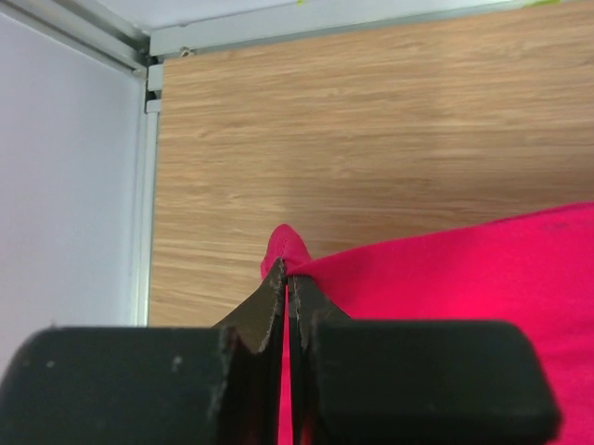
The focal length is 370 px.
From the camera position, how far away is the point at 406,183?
21.0cm

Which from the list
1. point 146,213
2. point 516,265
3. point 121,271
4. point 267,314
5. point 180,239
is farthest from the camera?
point 121,271

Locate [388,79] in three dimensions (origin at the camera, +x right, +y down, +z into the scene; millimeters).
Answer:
(54, -86, 215)

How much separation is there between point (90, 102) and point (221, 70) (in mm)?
123

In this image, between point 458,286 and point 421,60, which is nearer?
point 458,286

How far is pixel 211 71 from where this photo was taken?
0.262m

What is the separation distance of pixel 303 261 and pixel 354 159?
0.310 feet

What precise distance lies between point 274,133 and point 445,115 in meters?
0.105

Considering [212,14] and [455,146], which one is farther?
[212,14]

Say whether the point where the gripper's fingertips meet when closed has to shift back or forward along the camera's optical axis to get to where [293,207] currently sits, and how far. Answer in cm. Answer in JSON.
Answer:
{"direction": "forward", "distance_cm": 8.6}

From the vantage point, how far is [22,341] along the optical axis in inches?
10.21

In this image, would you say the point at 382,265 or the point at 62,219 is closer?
the point at 382,265

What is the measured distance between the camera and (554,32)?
0.185 meters

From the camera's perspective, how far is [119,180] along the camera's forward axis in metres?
0.325

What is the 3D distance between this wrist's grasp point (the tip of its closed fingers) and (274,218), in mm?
94

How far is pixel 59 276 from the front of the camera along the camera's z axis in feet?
0.926

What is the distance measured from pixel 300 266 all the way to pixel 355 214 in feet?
0.298

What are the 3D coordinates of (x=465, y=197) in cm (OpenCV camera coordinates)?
(9.2, -1.5, 19.8)

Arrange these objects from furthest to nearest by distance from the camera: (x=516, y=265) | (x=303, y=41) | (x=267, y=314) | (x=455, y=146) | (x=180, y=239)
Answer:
(x=180, y=239) → (x=303, y=41) → (x=455, y=146) → (x=516, y=265) → (x=267, y=314)

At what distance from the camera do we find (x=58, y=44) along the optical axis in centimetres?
27.0

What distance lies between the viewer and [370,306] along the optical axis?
18.0 cm

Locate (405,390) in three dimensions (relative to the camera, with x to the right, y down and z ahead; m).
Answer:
(0.009, 0.014, 0.031)

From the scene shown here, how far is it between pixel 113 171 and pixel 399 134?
0.248 meters

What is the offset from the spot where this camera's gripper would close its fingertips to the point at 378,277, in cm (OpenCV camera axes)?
(4.3, 0.8, 3.1)

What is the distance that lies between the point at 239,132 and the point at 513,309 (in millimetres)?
196

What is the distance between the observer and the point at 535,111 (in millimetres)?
187

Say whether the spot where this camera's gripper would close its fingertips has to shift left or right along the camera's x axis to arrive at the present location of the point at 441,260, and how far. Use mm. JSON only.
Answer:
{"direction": "right", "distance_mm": 75}
